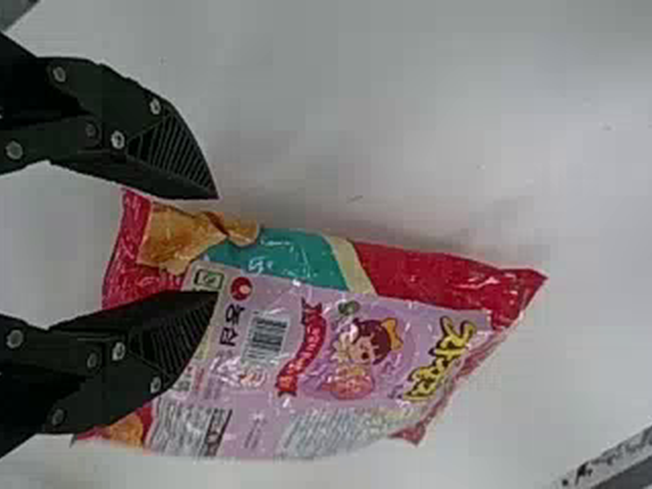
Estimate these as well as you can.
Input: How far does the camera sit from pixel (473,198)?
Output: Approximately 26.9 centimetres.
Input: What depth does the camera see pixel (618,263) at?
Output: Its depth is about 32.2 centimetres.
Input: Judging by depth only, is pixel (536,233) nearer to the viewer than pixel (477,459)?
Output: yes
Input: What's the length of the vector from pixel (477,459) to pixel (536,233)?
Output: About 25.9 centimetres, straight-line.
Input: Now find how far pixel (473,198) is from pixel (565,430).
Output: I get 30.9 centimetres.
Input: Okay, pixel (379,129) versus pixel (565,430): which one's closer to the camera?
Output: Pixel (379,129), I think.
